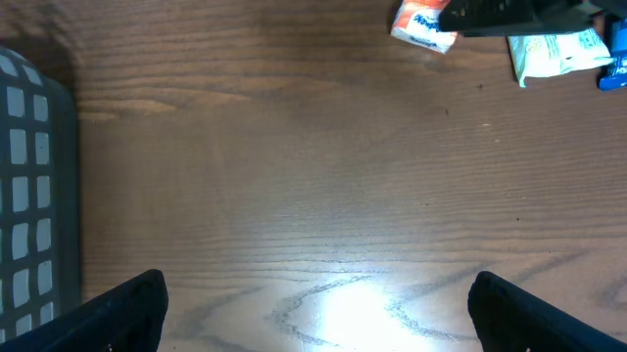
Query: How far is point column 2, row 226 away from point column 211, row 203 in m?
Result: 0.151 m
Query: depth of point column 202, row 172
Give it in m.
Result: 0.315 m
Query: Which is farther out, point column 2, row 226 or point column 112, row 244?
Result: Point column 112, row 244
Query: what is distance of point column 605, row 303 to the camera
Give it in m.
Result: 0.294 m
Query: Would you say point column 321, row 29 lies more than 0.7 m from where the camera is? True or false?
Result: False
